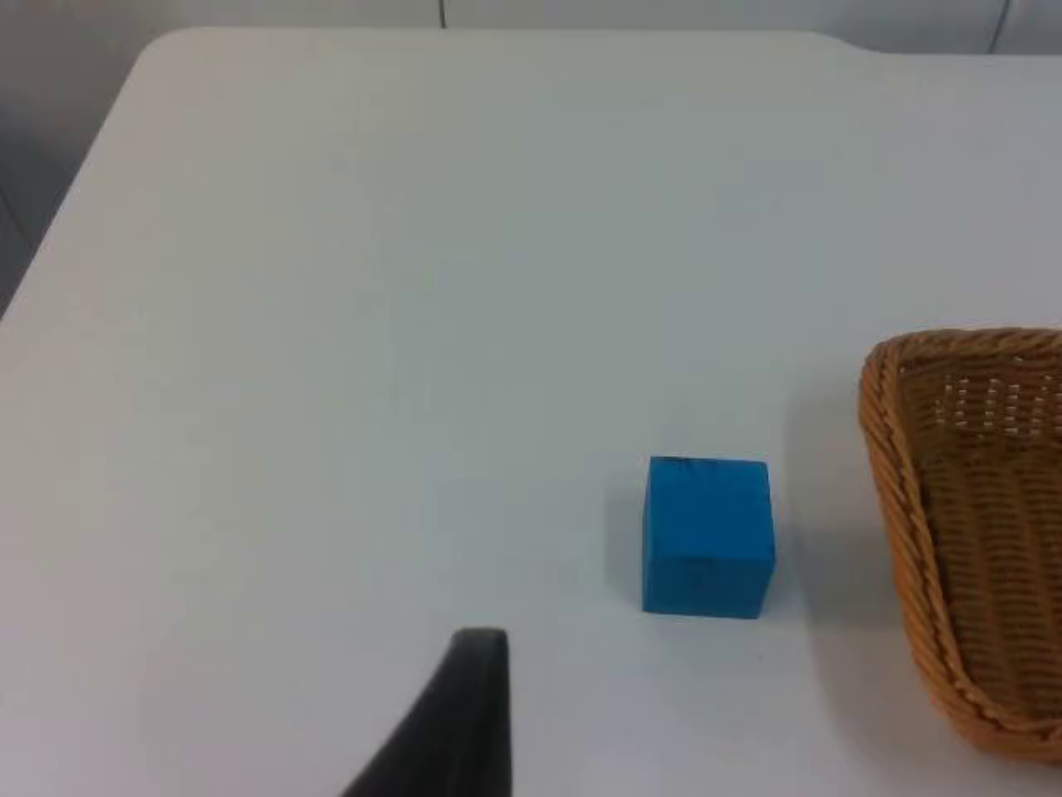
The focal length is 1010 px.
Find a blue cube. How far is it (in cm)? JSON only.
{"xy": [706, 523], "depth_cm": 41.1}
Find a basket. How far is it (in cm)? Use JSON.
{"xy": [959, 407], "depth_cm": 46.9}
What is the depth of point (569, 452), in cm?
49.7
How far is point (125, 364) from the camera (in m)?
0.539
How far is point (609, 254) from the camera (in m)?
0.591
